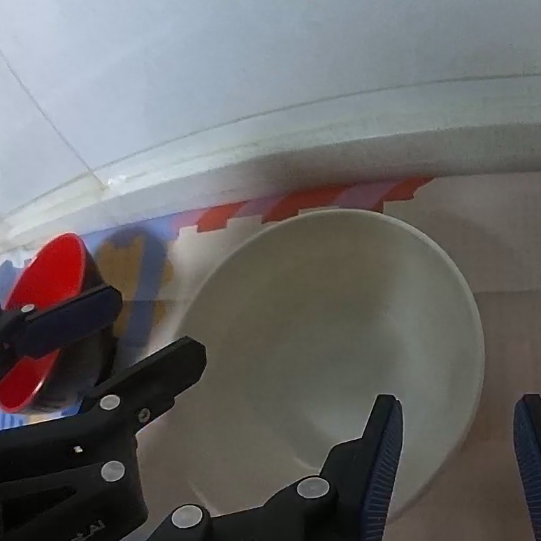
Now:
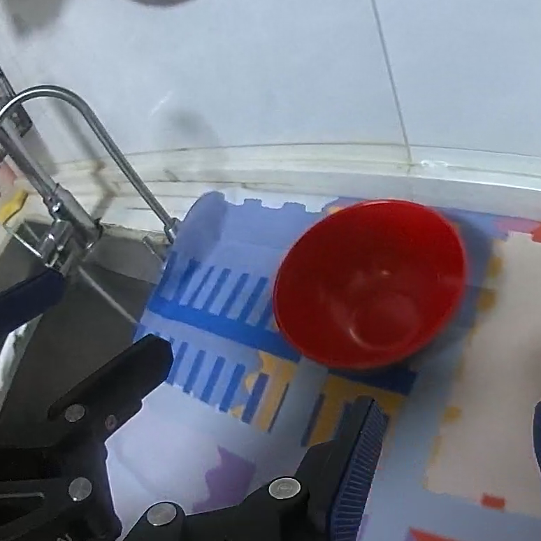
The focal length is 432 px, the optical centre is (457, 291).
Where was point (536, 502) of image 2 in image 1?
hidden
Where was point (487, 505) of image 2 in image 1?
out of view
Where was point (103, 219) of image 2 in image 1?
out of view
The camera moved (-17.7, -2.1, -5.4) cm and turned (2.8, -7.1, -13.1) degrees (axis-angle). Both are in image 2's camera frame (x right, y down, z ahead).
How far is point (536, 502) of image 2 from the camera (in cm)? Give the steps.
Same point in image 1: hidden, so can't triangulate
Depth ≈ 22.2 cm
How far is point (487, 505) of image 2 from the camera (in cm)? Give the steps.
Same point in image 1: out of view, so can't triangulate
Depth ≈ 22.5 cm
